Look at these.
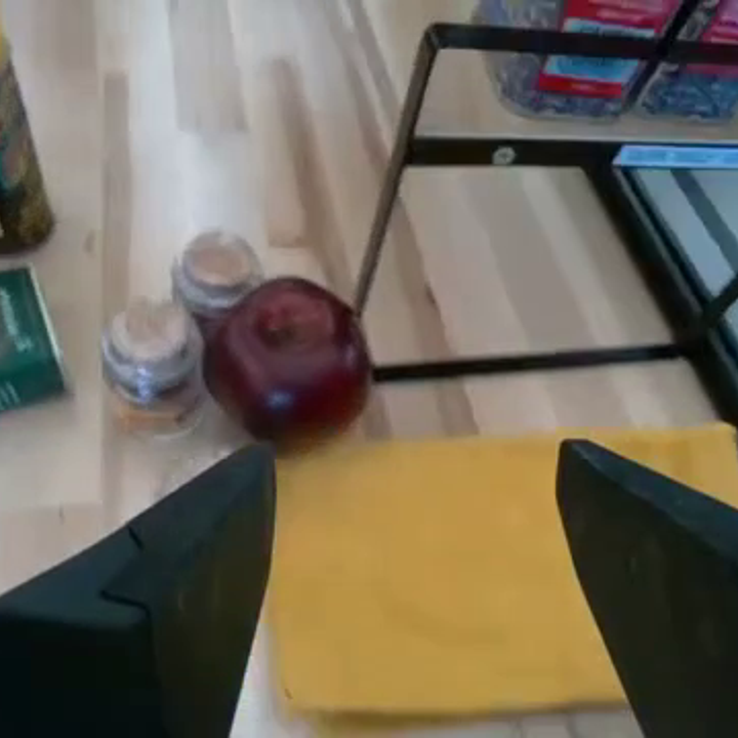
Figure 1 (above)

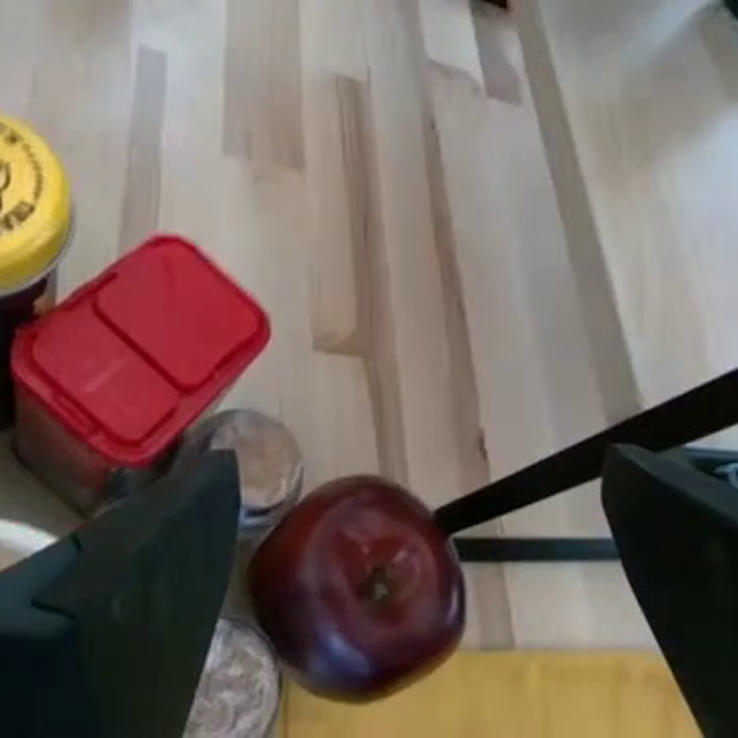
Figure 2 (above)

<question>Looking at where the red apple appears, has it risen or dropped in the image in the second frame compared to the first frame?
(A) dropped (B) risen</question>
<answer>A</answer>
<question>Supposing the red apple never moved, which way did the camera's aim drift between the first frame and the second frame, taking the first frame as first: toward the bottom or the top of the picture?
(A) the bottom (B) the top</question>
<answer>B</answer>
